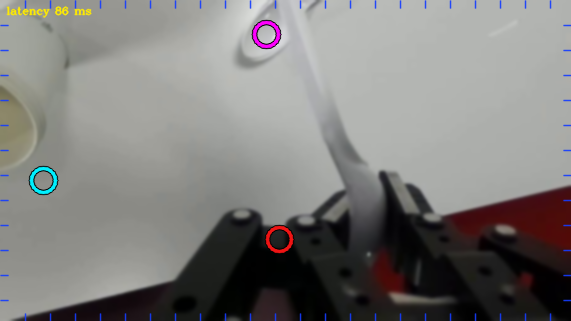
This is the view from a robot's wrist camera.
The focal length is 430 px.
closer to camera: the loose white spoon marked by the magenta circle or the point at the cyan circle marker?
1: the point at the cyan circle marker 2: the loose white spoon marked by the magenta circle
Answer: 2
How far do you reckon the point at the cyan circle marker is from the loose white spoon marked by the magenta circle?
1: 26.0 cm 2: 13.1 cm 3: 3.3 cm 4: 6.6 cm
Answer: 1
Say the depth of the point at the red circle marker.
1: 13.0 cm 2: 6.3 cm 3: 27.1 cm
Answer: 1
